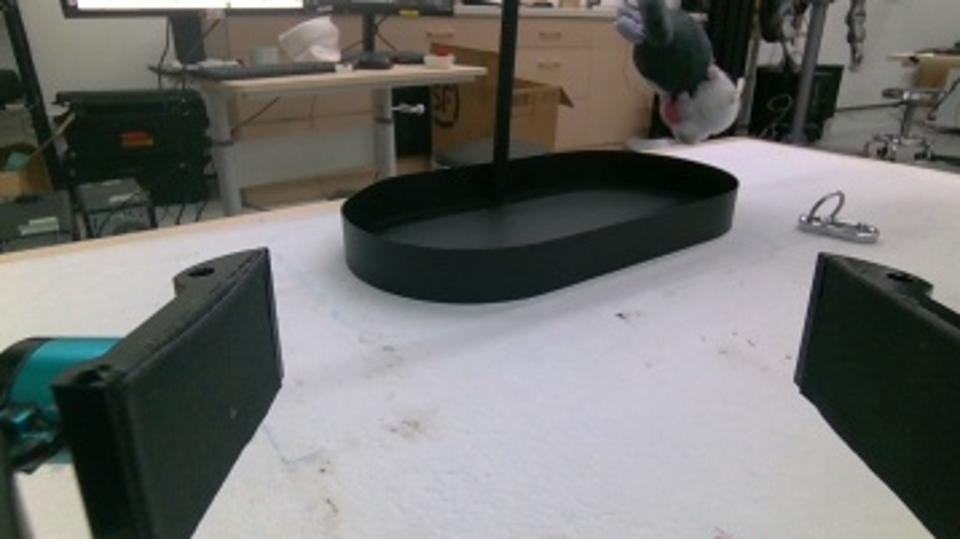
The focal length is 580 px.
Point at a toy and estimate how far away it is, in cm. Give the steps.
Position in the image: (663, 36)
Endpoints: (636, 65), (696, 24)
Size in the image = √((696 − 636)² + (65 − 24)²) = 73 px
Real size ≈ 5.2 cm
Distance from the camera = focal length × real size ÷ size in the image = 580 × 5.2 ÷ 73 = 41.3 cm
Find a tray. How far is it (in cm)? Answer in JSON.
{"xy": [494, 231], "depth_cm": 40.1}
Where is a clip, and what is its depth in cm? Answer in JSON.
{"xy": [856, 231], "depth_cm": 39.5}
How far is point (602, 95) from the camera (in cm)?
328.1
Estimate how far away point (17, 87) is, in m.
2.221
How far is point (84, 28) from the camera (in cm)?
243.1
